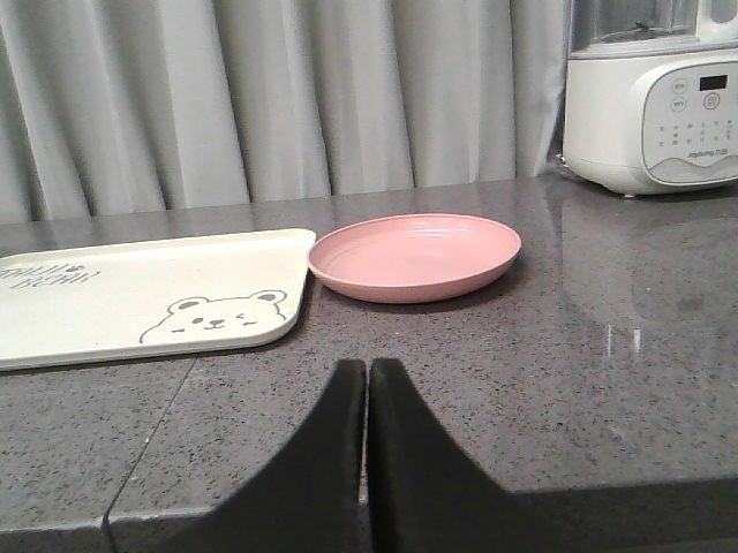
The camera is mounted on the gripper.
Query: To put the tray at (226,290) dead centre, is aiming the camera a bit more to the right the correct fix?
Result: No.
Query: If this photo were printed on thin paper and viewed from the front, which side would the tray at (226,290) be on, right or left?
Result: Left.
